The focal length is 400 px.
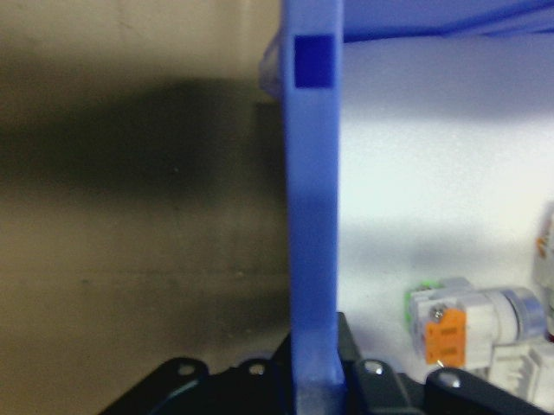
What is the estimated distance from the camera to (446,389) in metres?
0.101

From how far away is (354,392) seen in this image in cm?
10.6

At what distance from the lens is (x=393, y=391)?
100 mm

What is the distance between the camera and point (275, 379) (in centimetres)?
10.9

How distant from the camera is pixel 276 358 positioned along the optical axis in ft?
0.394

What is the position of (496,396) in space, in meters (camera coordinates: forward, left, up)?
(0.097, -0.053, -0.046)

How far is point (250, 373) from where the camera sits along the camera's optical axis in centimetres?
10.8

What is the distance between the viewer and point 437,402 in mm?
98

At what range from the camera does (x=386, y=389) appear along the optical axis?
0.101m

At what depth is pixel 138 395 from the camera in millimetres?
102
